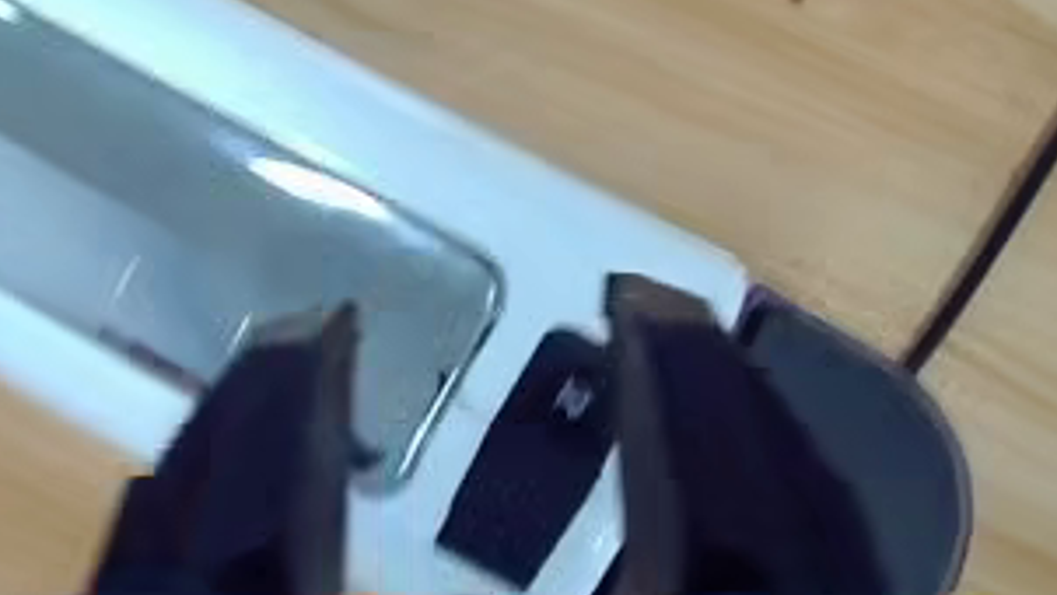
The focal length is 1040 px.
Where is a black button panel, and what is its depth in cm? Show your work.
Position in the image: (533, 460)
Edge pixels: (487, 429), (592, 485)
Size in the image = √((592 - 487)² + (485 - 429)²) = 119 px
True size ≈ 2.1 cm
Distance = focal length · true size / size in the image = 1040 · 2.1 / 119 = 18.4 cm
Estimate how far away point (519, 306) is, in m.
0.187
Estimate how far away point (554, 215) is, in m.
0.201
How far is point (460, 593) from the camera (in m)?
0.196
